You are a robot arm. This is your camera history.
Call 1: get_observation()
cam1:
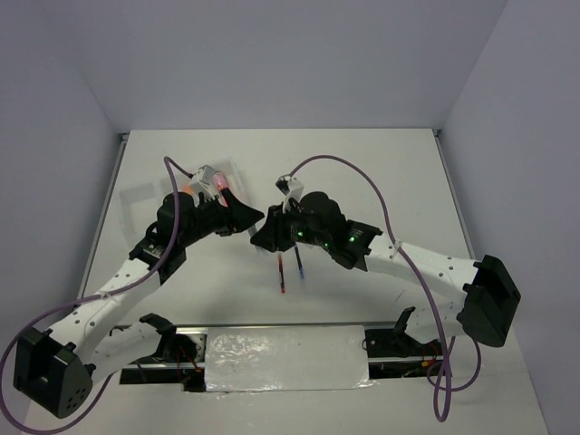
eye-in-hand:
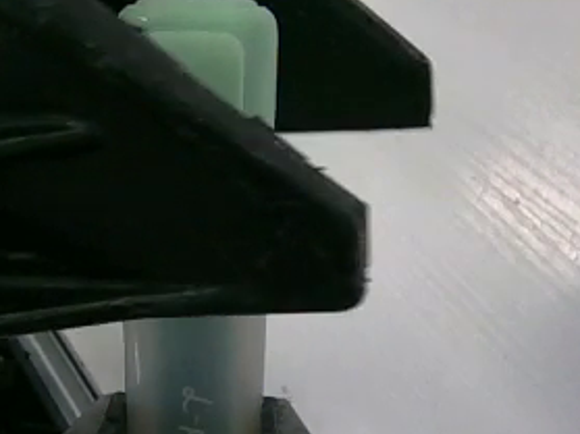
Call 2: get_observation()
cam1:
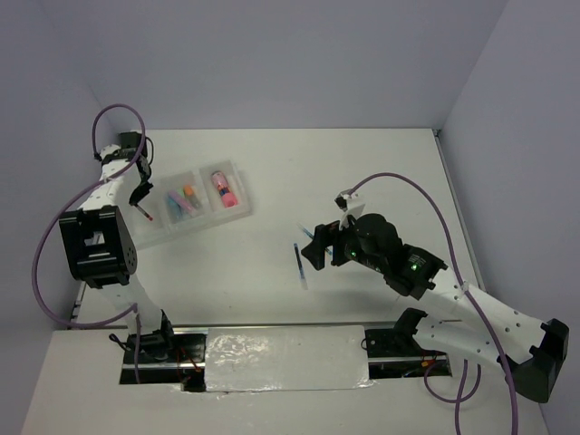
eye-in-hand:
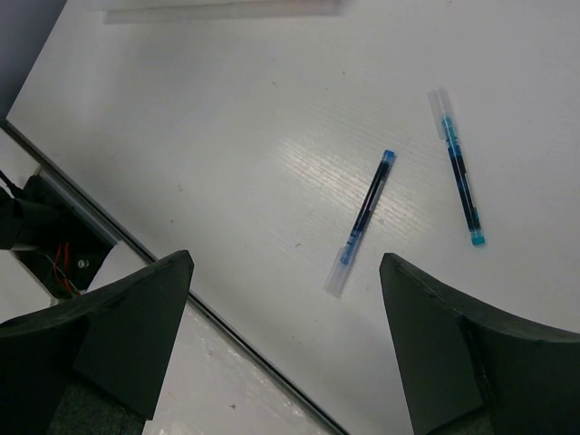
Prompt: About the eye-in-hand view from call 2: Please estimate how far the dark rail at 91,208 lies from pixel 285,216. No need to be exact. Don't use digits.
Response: twenty-eight centimetres

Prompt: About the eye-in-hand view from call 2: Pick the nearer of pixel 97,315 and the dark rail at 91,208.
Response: pixel 97,315

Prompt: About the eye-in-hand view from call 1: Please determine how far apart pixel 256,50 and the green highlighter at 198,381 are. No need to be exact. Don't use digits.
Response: five centimetres

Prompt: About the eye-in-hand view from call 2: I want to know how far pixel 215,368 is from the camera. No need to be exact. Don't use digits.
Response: thirty-six centimetres

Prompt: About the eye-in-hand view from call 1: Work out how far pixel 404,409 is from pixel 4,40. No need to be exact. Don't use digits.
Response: twenty-eight centimetres

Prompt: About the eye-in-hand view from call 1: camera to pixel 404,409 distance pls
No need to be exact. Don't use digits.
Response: thirty-four centimetres

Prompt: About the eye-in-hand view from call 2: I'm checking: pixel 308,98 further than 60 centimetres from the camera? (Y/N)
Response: N

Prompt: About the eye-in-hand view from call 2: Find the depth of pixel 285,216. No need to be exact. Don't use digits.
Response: thirty-six centimetres

